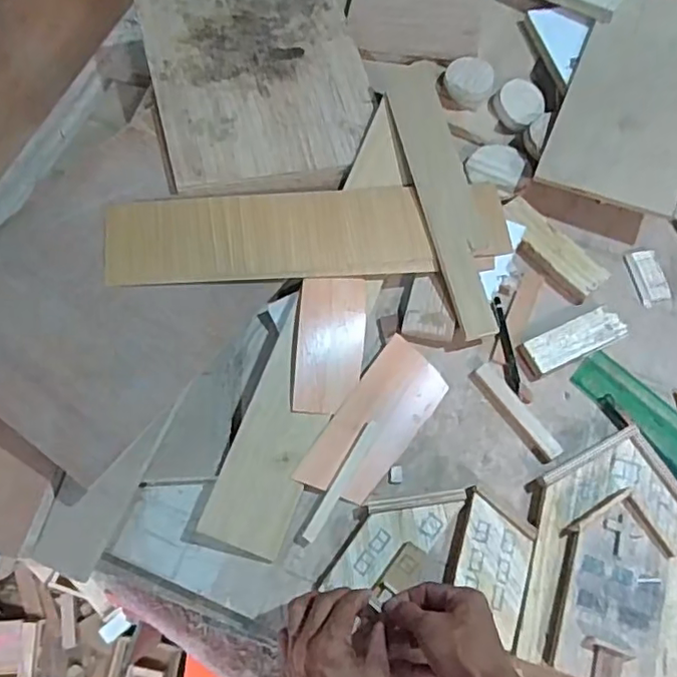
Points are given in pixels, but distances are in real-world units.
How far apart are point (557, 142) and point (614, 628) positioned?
21.14 inches

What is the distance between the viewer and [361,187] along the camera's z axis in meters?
0.728

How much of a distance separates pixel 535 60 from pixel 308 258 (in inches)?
18.09

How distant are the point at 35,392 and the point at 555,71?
0.761m

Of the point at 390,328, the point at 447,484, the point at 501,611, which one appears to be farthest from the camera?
the point at 390,328

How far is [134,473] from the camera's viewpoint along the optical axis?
23.98 inches

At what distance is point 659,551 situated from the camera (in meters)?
0.555

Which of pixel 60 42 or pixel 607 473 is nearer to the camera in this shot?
pixel 607 473

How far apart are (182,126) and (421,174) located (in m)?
0.292

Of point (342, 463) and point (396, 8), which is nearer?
point (342, 463)

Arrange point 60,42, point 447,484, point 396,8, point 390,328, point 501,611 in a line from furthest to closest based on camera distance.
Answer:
point 60,42
point 396,8
point 390,328
point 447,484
point 501,611

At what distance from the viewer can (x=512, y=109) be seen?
800mm

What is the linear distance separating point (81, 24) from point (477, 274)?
3.748 feet

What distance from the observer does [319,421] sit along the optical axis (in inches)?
25.09

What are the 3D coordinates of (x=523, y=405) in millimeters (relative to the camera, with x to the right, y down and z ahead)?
(198, 72, 645)

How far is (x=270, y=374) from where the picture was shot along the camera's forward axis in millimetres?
637

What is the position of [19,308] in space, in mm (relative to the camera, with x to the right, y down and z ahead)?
(-320, -30, 599)

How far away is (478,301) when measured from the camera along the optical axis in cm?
67.1

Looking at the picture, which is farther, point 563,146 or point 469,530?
point 563,146

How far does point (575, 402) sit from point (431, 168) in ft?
1.051

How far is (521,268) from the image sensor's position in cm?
71.5

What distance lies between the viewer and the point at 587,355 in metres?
0.669

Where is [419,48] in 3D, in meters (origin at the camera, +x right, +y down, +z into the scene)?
(0.114, -0.408, 0.850)
